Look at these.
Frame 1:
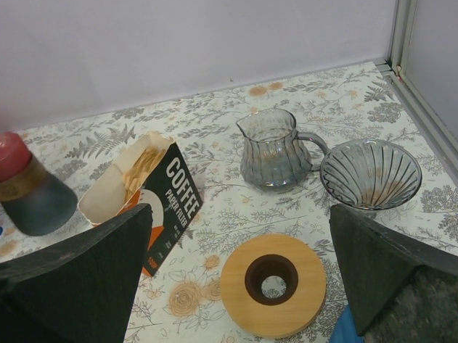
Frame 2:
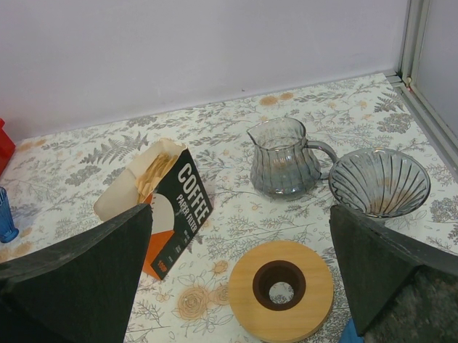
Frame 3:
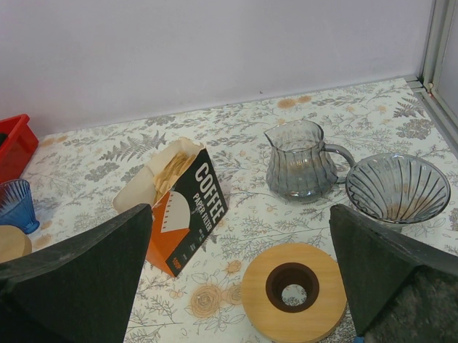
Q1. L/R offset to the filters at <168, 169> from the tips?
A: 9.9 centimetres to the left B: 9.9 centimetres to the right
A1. A

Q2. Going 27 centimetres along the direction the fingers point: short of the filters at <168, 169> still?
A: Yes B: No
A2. B

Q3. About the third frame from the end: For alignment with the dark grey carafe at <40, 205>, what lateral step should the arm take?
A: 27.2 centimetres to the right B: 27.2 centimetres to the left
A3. B

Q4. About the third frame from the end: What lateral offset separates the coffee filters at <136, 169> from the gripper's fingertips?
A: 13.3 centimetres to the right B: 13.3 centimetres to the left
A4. B

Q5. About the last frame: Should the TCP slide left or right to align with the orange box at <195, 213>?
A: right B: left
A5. B

